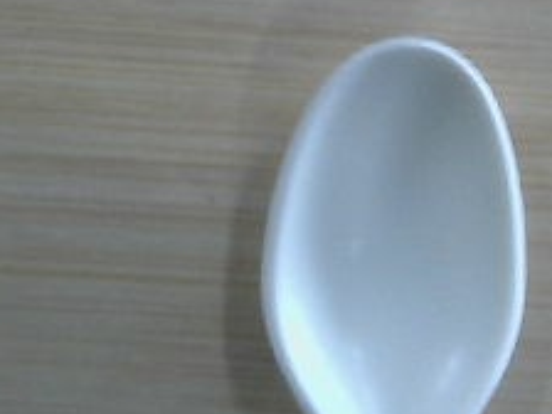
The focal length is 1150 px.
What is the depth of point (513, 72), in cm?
15.5
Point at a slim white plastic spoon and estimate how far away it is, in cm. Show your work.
Location: (395, 225)
Edge pixels: (272, 338), (513, 338)
Size in the image = 513 - 272 = 241 px
Actual size: about 3.1 cm
Distance = focal length * actual size / size in the image = 1150 * 3.1 / 241 = 14.8 cm
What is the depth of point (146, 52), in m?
0.153
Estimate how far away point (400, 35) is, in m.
0.155
